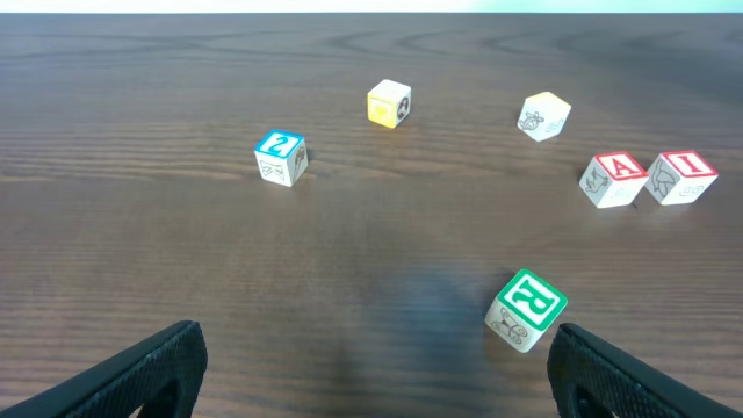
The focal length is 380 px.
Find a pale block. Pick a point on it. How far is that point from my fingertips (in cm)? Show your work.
Where the fingertips would meet: pixel (371, 343), depth ~ 9.5 cm
Pale block: pixel (282, 149), depth ~ 28.8 cm
Forward = object depth - fingertip depth = 28.8 - 9.5 = 19.3 cm
Right of the fingertips ~ -6.9 cm
Down from the fingertips ~ -8.0 cm
Distance = sqrt(forward**2 + right**2 + down**2) = sqrt(19.3**2 + (-6.9)**2 + (-8.0)**2) = 22.0 cm
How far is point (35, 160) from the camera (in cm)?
32.4
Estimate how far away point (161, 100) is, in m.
0.388
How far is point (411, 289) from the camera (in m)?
0.245
